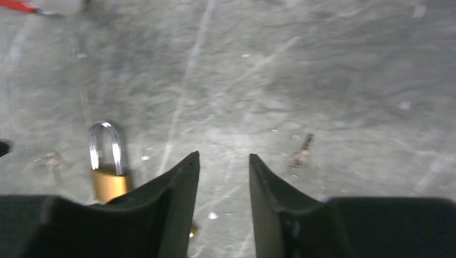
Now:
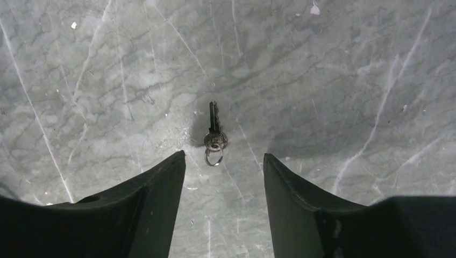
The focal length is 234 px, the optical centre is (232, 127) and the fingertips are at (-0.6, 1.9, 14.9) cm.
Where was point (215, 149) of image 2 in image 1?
[297, 166]
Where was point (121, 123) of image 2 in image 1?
[239, 123]
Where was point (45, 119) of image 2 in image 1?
[186, 100]
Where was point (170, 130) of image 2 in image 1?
[270, 141]
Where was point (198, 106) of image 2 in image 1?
[299, 133]
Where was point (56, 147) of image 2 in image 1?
[180, 120]
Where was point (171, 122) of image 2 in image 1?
[274, 136]
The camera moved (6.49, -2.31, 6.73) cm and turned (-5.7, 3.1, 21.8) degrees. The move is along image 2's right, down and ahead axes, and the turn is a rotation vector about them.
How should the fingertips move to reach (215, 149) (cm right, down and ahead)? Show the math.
Match in image 1: (297, 166)
Lens distortion: small
Corrected for the turn = (297, 166) rotated by (5.7, -3.1, -21.8) degrees = (289, 119)
Shift in x = 289 − 215 = 74 px
Pixels from centre = 289 − 232 = 57 px
Depth = (focal length × move right − pixels from centre × move ahead) / shift = (234 × 6.49 − 57 × 6.73) / 74 = (1518.66 − 383.61) / 74 = 1135.05 / 74 = 15.3 cm
Right of the camera = (x − centre x) × depth / focal length = (215 − 232) × 15.3 / 234 = -1.1 cm
Down from the camera = (y − centre y) × depth / focal length = (149 − 127) × 15.3 / 234 = 1.4 cm
From the fingertips = (right, down, depth) − fingertips = (-1.1, 1.4, 15.3) − (-0.6, 1.9, 14.9) = (-0.5, -0.5, 0.4) cm
Would the fingertips close on that exact spot? maybe
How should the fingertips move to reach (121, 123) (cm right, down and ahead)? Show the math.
Match in image 1: (239, 123)
Lens distortion: small
Corrected for the turn = (239, 123) rotated by (5.7, -3.1, -21.8) degrees = (220, 100)
Shift in x = 220 − 121 = 99 px
Pixels from centre = 220 − 232 = -12 px
Depth = (focal length × move right − pixels from centre × move ahead) / shift = (234 × 6.49 − (-12) × 6.73) / 99 = (1518.66 − (-80.76)) / 99 = 1599.42 / 99 = 16.2 cm
Right of the camera = (x − centre x) × depth / focal length = (121 − 232) × 16.2 / 234 = -7.7 cm
Down from the camera = (y − centre y) × depth / focal length = (123 − 127) × 16.2 / 234 = -0.3 cm
From the fingertips = (right, down, depth) − fingertips = (-7.7, -0.3, 16.2) − (-0.6, 1.9, 14.9) = (-7.1, -2.2, 1.3) cm
Would the fingertips close on that exact spot? no
